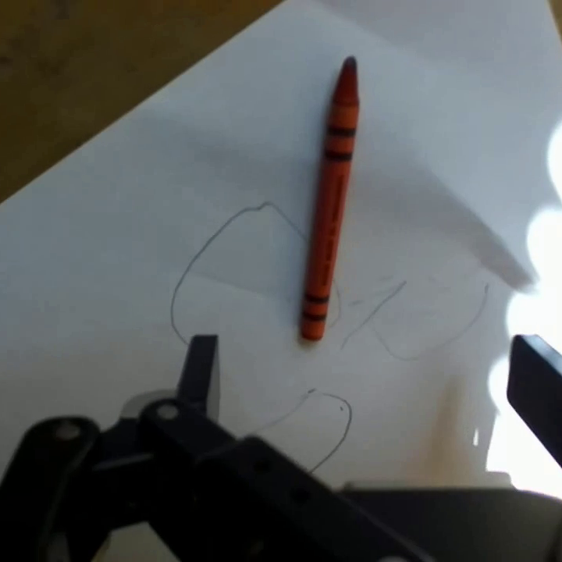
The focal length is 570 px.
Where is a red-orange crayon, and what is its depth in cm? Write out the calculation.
Location: (329, 210)
Edge pixels: (311, 340), (350, 57)
Size in pixels = √((350 - 311)² + (340 - 57)²) = 286 px
Real size ≈ 8.7 cm
Distance = focal length · real size / size in pixels = 570 · 8.7 / 286 = 17.3 cm
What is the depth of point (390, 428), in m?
0.213
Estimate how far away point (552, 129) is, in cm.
16.2
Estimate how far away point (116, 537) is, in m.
0.237
